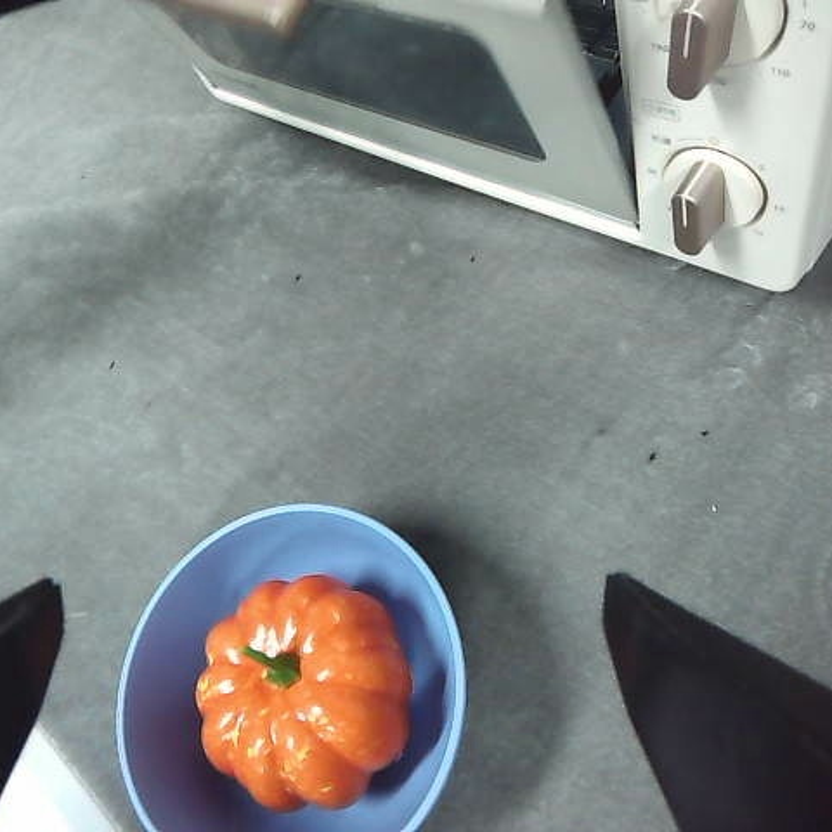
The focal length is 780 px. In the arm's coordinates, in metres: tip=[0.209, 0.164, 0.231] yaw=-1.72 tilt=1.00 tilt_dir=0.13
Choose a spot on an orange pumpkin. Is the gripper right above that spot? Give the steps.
Orange pumpkin: pixel (302, 690)
Spot straight below the gripper: (555, 784)
Gap right in the image ≈ -0.073 m
Gap up in the image ≈ 0.024 m
Image right, in the arm's axes = (cos(yaw), sin(yaw)) = (cos(-1.72), sin(-1.72)) = (-0.149, -0.989)
Image up, in the arm's axes = (-sin(yaw), cos(yaw)) = (0.989, -0.149)
Move = gap right × image right + gap up × image up = -0.073 × (-0.149, -0.989) + 0.024 × (0.989, -0.149) = (0.035, 0.069) m
New position = tip + move = (0.209, 0.164) + (0.035, 0.069) = (0.244, 0.233) m
Distance to move = √(0.035² + 0.069²) = 0.077 m
Lined up (within 0.02 m)? 0.077 ≥ 0.02, so no
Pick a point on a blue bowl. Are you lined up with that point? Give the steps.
Blue bowl: pixel (163, 694)
Spot straight below the gripper: (555, 784)
Gap right in the image ≈ -0.141 m
Gap up in the image ≈ 0.032 m
Image right, in the arm's axes = (cos(yaw), sin(yaw)) = (cos(-1.72), sin(-1.72)) = (-0.149, -0.989)
Image up, in the arm's axes = (-sin(yaw), cos(yaw)) = (0.989, -0.149)
Move = gap right × image right + gap up × image up = -0.141 × (-0.149, -0.989) + 0.032 × (0.989, -0.149) = (0.053, 0.135) m
New position = tip + move = (0.209, 0.164) + (0.053, 0.135) = (0.262, 0.299) m
Distance to move = √(0.053² + 0.135²) = 0.145 m
Lined up (within 0.02 m)? 0.145 ≥ 0.02, so no
